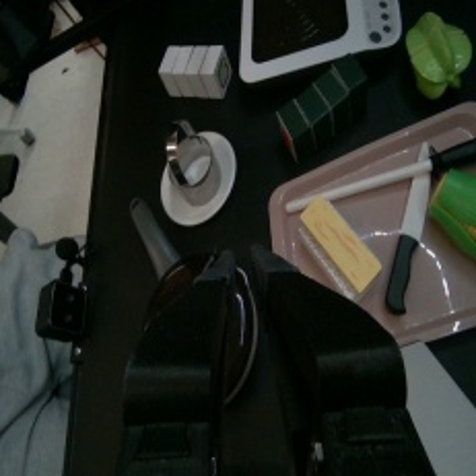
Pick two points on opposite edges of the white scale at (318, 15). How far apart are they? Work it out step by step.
True size ~ 18.9 cm
Edges: (242, 23), (400, 23)
Size in the image = 400 - 242 = 158 px
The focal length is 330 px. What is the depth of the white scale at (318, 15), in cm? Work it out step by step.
Distance = focal length * true size / size in the image = 330 * 18.9 / 158 = 39.5 cm
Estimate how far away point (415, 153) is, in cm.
31.0
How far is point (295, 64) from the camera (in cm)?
36.7
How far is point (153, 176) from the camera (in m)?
0.430
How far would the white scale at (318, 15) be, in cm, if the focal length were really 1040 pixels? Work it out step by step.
Distance = focal length * true size / size in the image = 1040 * 18.9 / 158 = 124.4 cm
